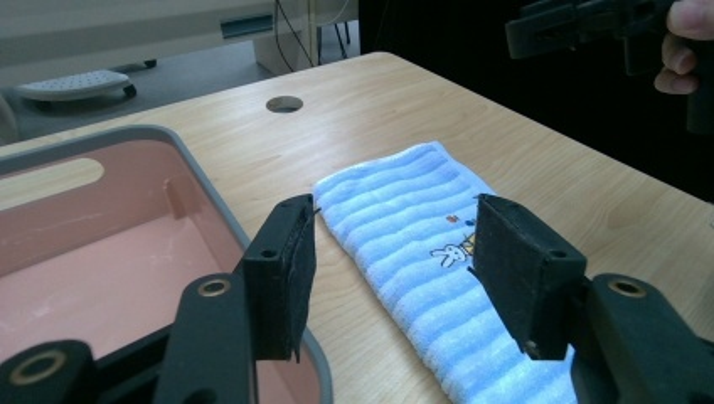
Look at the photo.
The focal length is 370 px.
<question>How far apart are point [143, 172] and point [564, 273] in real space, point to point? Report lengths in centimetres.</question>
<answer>About 30.9cm</answer>
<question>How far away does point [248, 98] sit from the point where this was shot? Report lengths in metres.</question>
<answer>About 0.502m</answer>
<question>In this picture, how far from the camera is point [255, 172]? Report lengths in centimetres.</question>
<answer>About 38.1cm</answer>
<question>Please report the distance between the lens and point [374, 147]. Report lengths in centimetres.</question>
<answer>About 42.1cm</answer>
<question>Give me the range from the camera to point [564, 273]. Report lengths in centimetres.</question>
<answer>About 7.0cm</answer>
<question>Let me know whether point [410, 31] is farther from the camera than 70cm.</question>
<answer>Yes</answer>
